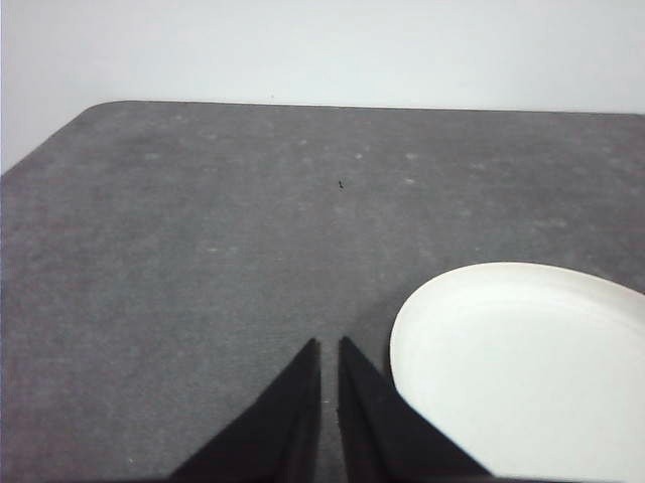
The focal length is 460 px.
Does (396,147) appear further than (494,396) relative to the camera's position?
Yes

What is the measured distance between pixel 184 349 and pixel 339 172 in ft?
0.95

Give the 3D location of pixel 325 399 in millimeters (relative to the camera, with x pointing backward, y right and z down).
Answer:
(-253, -3, 88)

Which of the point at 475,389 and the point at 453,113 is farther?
the point at 453,113

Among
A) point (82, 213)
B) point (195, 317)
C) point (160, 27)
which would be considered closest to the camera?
point (195, 317)

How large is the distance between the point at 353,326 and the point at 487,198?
24.5 centimetres

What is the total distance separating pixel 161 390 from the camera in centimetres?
25.3

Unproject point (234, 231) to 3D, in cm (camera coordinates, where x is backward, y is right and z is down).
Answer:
(-39.4, -8.3, -0.9)

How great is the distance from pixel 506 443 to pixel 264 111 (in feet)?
1.88

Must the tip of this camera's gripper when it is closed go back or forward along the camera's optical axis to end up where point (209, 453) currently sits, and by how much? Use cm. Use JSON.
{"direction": "back", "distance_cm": 5.0}

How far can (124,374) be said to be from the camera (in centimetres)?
26.0

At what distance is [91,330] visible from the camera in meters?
0.29

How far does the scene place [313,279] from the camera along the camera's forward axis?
0.34m

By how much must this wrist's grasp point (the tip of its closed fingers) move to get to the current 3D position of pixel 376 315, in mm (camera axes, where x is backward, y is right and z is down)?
(-192, 31, 21)

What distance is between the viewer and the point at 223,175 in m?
0.49

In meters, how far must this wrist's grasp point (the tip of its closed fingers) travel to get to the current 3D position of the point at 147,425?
0.16

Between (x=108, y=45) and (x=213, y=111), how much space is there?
167mm

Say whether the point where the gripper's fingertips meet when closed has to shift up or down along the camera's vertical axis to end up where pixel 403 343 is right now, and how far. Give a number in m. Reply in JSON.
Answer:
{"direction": "down", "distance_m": 0.030}

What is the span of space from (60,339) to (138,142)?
33.8cm

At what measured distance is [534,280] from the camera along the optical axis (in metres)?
0.32

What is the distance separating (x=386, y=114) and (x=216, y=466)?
2.233ft

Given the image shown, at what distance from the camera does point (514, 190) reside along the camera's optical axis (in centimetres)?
49.2

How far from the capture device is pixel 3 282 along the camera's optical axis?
1.064ft

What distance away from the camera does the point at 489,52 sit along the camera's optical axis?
0.69 m

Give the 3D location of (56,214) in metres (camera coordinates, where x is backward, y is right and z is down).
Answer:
(-0.406, -0.241, -0.024)

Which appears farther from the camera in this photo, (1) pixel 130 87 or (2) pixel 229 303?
(1) pixel 130 87

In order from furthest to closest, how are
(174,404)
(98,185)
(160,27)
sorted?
(160,27)
(98,185)
(174,404)
